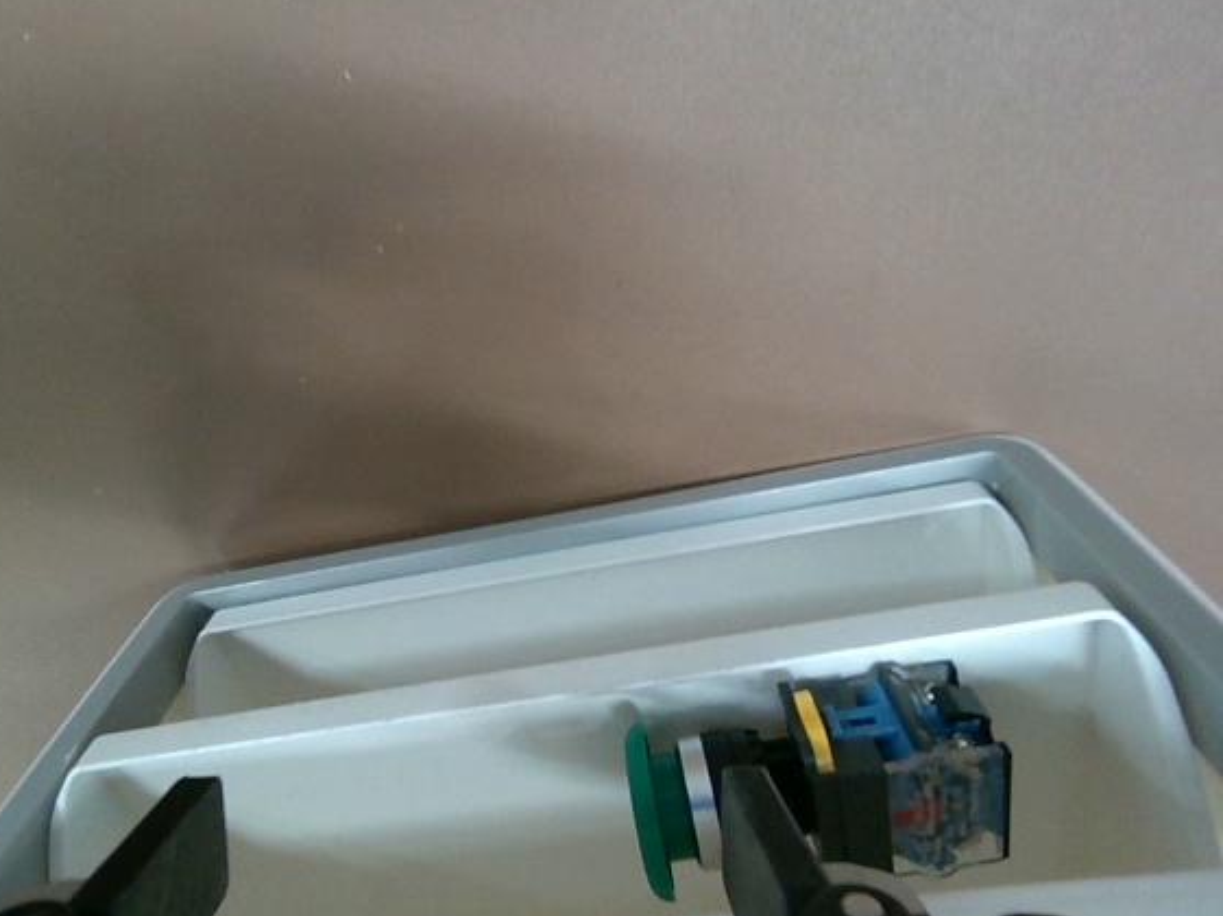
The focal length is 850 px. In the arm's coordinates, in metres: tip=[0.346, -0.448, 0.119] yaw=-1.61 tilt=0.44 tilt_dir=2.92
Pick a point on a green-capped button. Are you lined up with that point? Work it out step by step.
Green-capped button: at (829, 779)
Going straight down, the gripper lands at: (532, 471)
Gap right in the picture ≈ 0.068 m
Gap up in the picture ≈ 0.000 m
Picture right, in the arm's axes = (cos(yaw), sin(yaw)) = (cos(-1.61), sin(-1.61)) = (-0.039, -0.999)
Picture up, in the arm's axes = (-sin(yaw), cos(yaw)) = (0.999, -0.039)
Move = gap right × picture right + gap up × picture up = 0.068 × (-0.039, -0.999) + 0.000 × (0.999, -0.039) = (-0.003, -0.068) m
Target = tip + move = (0.346, -0.448) + (-0.003, -0.068) = (0.343, -0.516) m
Length of the move = √((-0.003)² + (-0.068)²) = 0.068 m
Lined up (within 0.02 m)? 0.068 ≥ 0.02, so no
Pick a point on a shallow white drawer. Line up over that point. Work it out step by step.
Shallow white drawer: at (482, 790)
Going straight down, the gripper lands at: (532, 471)
Gap right in the picture ≈ -0.005 m
Gap up in the picture ≈ -0.035 m
Picture right, in the arm's axes = (cos(yaw), sin(yaw)) = (cos(-1.61), sin(-1.61)) = (-0.039, -0.999)
Picture up, in the arm's axes = (-sin(yaw), cos(yaw)) = (0.999, -0.039)
Move = gap right × picture right + gap up × picture up = -0.005 × (-0.039, -0.999) + (-0.035) × (0.999, -0.039) = (-0.035, 0.006) m
Target = tip + move = (0.346, -0.448) + (-0.035, 0.006) = (0.311, -0.442) m
Length of the move = √((-0.035)² + 0.006²) = 0.036 m
Lined up before moving (within 0.02 m)? 0.036 ≥ 0.02, so no
